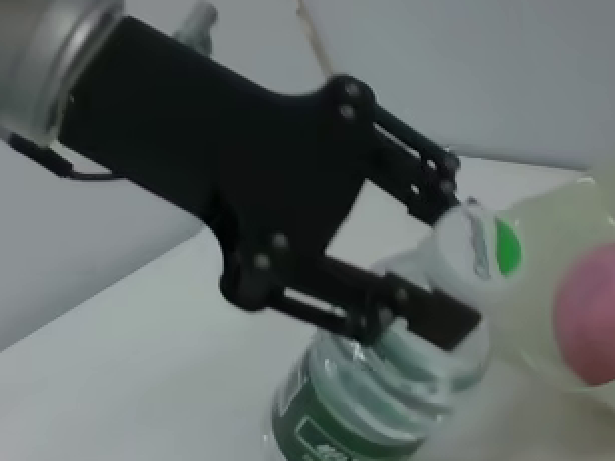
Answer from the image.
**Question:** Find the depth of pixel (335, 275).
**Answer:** about 389 mm

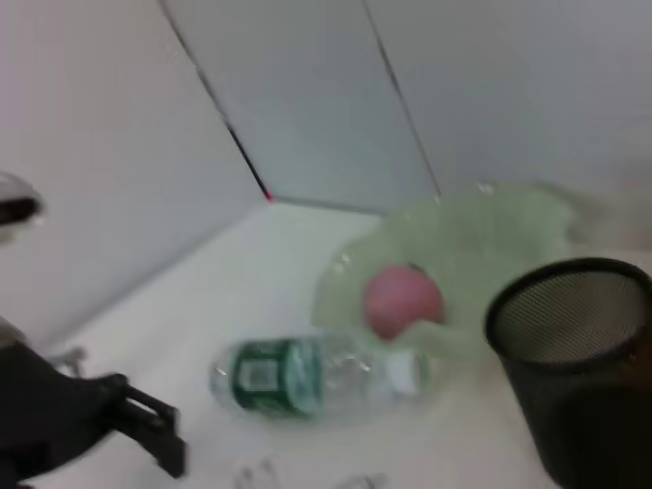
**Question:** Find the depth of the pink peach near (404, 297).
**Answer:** about 479 mm

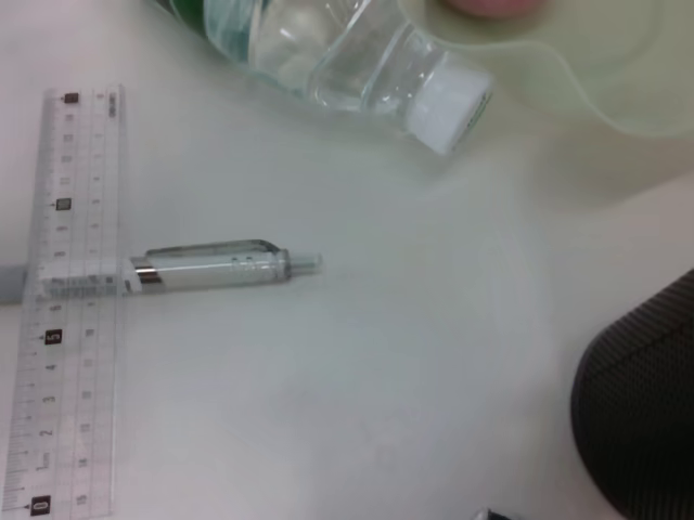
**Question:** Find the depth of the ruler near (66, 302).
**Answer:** about 220 mm

